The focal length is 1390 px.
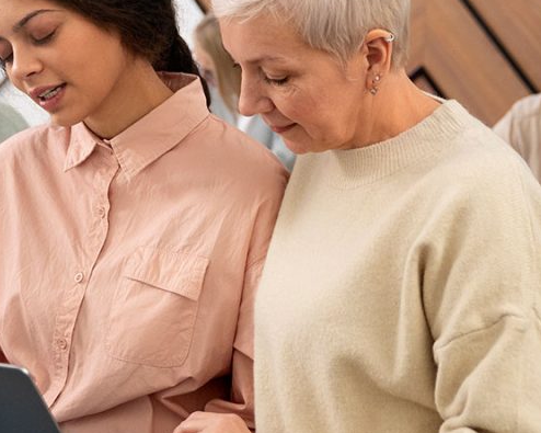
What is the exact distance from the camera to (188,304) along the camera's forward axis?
1566mm

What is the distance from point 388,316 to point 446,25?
4.37 m

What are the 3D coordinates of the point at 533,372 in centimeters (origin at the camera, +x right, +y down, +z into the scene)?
(24, 14, 125)

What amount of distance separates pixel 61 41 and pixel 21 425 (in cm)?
45

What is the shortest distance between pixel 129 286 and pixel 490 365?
50cm

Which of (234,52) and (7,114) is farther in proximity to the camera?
(7,114)

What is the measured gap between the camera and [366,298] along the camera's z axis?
1.34 m

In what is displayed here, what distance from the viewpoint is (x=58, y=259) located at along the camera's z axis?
1.65 metres

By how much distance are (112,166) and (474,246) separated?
54 centimetres

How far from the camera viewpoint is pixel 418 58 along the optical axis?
5.66 m

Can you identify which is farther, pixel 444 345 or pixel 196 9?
pixel 196 9

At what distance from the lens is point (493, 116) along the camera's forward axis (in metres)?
5.53

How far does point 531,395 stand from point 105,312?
551mm

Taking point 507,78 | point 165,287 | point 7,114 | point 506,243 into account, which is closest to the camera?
point 506,243

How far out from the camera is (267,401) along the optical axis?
1.43 m

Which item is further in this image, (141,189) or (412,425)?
(141,189)

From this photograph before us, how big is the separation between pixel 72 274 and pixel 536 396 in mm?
609

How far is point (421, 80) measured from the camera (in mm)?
5705

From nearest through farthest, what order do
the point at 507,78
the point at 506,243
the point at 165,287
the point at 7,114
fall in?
the point at 506,243 → the point at 165,287 → the point at 7,114 → the point at 507,78

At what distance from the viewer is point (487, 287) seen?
4.14 feet

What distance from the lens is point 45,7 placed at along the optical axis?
1.55 metres

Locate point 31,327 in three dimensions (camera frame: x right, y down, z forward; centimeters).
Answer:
(-29, 13, 165)

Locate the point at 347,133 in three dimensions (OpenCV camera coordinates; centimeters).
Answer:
(8, -8, 140)
